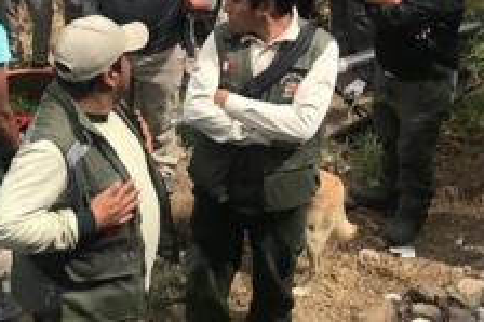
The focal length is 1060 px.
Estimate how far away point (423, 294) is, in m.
4.539
